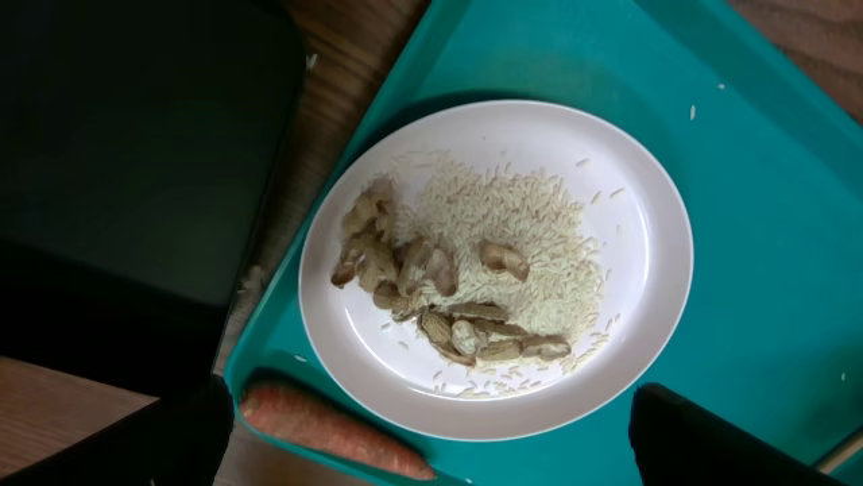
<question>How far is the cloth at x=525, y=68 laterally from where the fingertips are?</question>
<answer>I'd need a view that shows the cloth, and this one doesn't.</answer>
<question>Determine whether the plate at x=634, y=203 is positioned to the right of the gripper in the frame. Write 1 for yes and 0 for no.</question>
<answer>1</answer>
